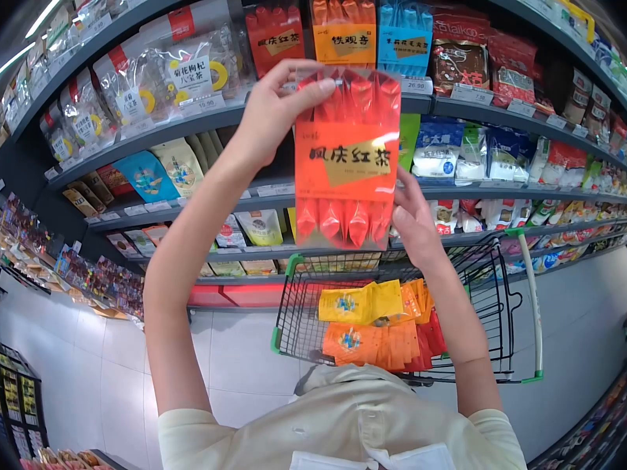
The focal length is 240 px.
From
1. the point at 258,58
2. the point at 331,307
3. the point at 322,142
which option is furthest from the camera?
the point at 331,307

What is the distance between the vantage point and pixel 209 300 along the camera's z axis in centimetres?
148.5

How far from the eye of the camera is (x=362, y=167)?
0.23m

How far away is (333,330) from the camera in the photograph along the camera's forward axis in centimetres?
89.6

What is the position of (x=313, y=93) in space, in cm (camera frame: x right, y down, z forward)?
(0.0, -12.7, 18.9)

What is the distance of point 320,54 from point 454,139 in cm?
40.5

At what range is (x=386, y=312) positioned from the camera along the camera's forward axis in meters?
0.88

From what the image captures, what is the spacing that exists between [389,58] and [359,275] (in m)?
0.79

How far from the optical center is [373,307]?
35.12 inches

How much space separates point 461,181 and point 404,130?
0.25 metres

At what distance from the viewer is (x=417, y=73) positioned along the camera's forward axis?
0.35 meters

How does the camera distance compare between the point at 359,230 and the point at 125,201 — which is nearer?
the point at 359,230

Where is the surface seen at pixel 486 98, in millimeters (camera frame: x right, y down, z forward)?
(368, -292, 351)

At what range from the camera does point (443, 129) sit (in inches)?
19.77

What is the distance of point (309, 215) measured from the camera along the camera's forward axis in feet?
0.84

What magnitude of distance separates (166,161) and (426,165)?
668 millimetres

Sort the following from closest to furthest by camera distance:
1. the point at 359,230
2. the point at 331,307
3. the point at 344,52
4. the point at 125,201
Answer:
the point at 359,230, the point at 344,52, the point at 125,201, the point at 331,307

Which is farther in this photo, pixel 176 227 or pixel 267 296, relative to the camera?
pixel 267 296

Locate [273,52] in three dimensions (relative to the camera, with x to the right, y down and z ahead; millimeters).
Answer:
(-76, -349, 357)

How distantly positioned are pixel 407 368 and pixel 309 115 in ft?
2.88

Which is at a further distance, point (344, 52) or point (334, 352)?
point (334, 352)

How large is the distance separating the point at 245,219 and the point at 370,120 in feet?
2.06

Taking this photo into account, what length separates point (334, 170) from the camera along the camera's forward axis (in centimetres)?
23.2
